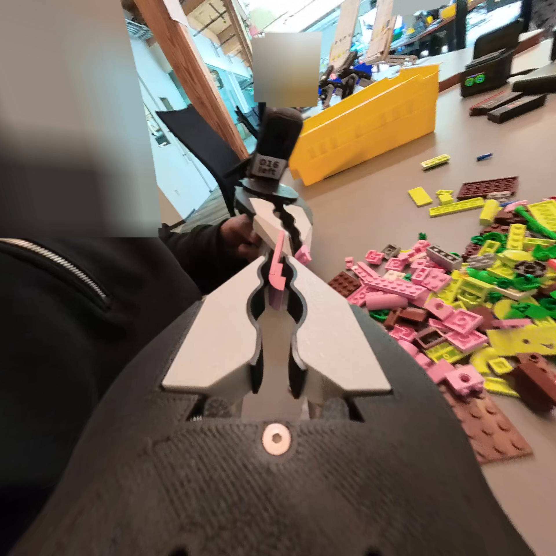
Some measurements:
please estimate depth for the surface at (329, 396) ~6.7 cm
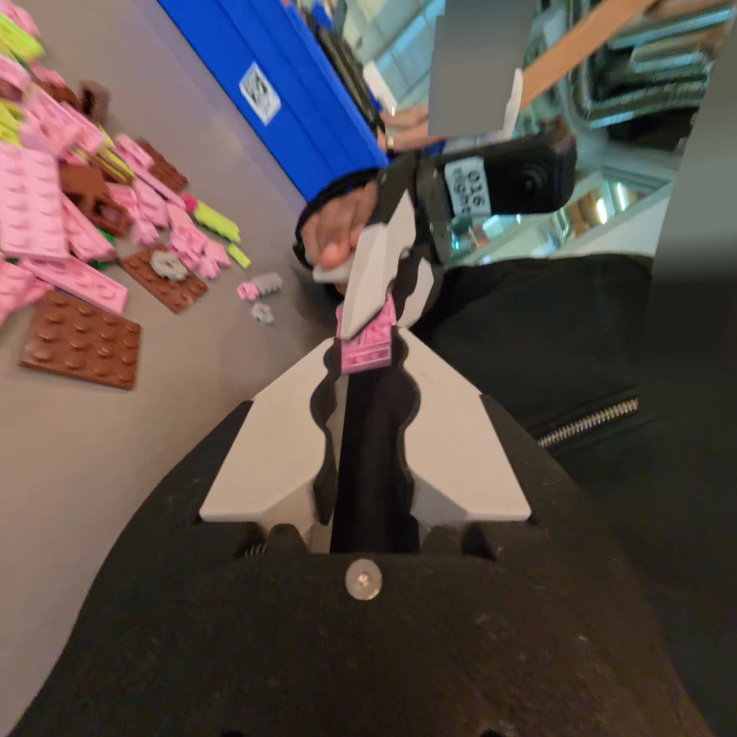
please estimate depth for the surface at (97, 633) ~4.7 cm
